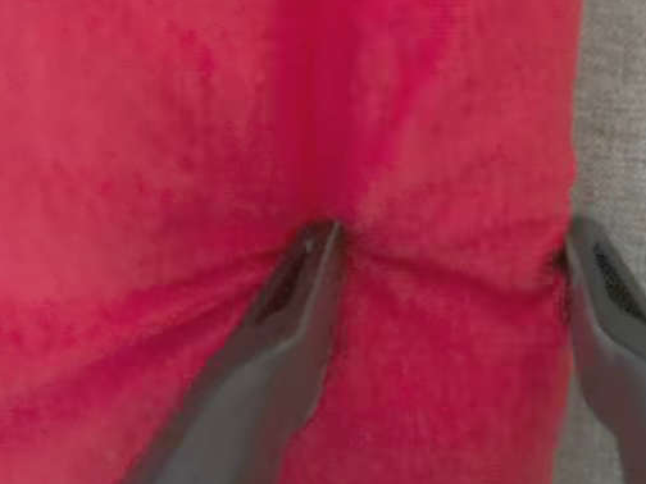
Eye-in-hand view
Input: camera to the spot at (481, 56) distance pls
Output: The spot at (481, 56) sits about 90 millimeters away.
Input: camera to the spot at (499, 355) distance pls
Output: The spot at (499, 355) sits about 95 millimeters away.
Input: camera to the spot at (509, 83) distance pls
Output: The spot at (509, 83) sits about 90 millimeters away.
